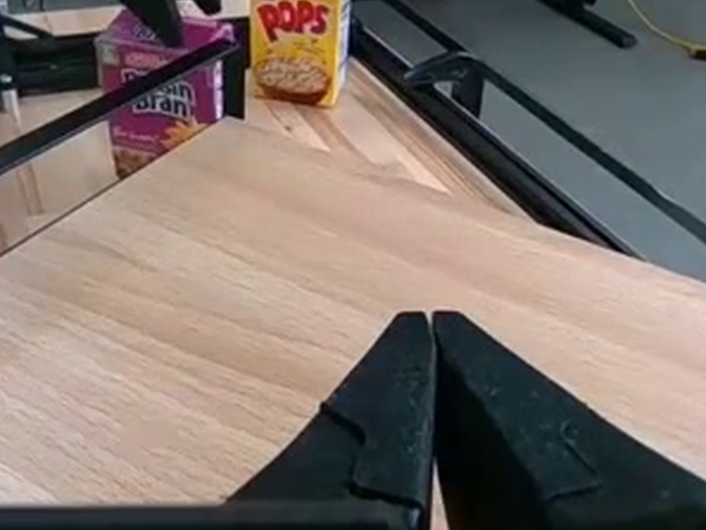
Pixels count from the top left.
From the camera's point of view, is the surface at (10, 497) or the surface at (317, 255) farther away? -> the surface at (317, 255)
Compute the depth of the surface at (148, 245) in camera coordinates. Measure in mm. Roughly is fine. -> approximately 250 millimetres
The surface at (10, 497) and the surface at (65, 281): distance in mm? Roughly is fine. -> approximately 75 millimetres
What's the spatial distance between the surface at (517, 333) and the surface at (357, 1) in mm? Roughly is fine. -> approximately 3268 millimetres
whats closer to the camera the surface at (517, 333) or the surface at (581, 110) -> the surface at (517, 333)
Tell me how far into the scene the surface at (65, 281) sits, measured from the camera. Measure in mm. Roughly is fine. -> approximately 234 millimetres
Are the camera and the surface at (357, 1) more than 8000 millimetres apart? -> no
